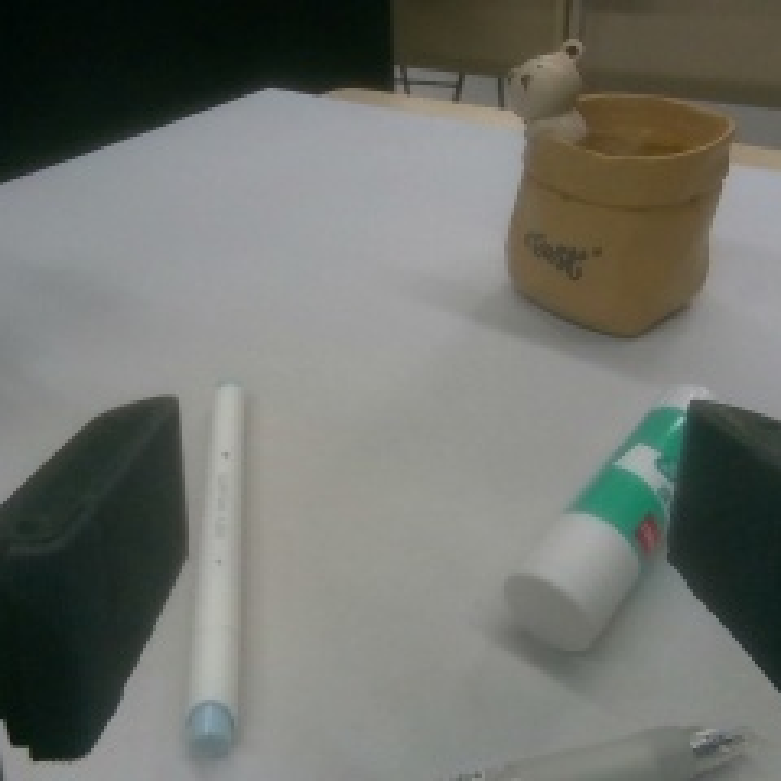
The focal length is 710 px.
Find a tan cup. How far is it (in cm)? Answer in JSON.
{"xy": [616, 203], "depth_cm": 26.2}
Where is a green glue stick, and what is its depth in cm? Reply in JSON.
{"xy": [567, 587], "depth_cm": 17.2}
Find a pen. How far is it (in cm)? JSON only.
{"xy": [213, 688], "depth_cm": 17.3}
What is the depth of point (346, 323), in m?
0.322
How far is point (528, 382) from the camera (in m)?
0.276
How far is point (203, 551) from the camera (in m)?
0.208
